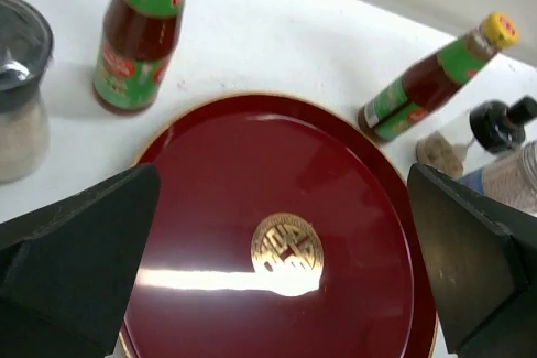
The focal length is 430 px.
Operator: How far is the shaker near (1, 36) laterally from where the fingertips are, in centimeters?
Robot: left: 14.5 centimeters
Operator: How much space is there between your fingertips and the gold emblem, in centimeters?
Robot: 24.7 centimeters
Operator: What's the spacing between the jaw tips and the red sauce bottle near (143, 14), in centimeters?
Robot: 17.6 centimeters
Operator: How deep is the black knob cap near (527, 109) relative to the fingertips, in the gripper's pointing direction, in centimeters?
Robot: 19.6 centimeters
